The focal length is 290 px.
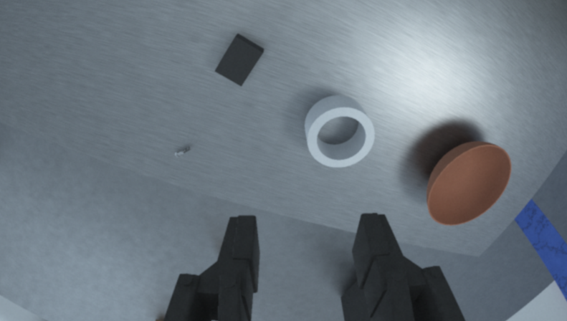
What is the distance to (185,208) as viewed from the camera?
160.6cm

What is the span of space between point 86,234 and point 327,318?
2153mm

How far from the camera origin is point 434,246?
2.202 feet

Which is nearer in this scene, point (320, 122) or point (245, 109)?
point (320, 122)

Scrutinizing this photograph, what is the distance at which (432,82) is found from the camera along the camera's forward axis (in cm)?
43.3

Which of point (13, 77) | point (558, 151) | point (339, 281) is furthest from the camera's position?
point (339, 281)

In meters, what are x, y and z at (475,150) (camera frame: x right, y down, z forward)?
(0.381, -0.021, 0.497)

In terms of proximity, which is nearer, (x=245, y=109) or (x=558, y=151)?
(x=245, y=109)

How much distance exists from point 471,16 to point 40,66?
29.56 inches

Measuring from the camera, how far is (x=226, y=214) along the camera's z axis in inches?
64.36

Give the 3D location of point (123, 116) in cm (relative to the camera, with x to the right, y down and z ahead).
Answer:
(-27.8, -7.7, 45.6)

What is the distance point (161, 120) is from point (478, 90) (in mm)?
560

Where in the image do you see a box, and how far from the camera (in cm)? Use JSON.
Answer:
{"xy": [239, 59], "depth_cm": 39.0}

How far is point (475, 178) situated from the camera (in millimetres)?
535

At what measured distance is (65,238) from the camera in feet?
5.905

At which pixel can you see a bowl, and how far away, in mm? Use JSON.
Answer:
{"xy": [467, 182], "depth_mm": 545}

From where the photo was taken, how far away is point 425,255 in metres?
1.930

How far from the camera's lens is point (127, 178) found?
1.486 meters

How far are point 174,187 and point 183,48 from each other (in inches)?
49.06

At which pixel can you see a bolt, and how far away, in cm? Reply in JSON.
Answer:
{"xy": [183, 152], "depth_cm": 49.2}
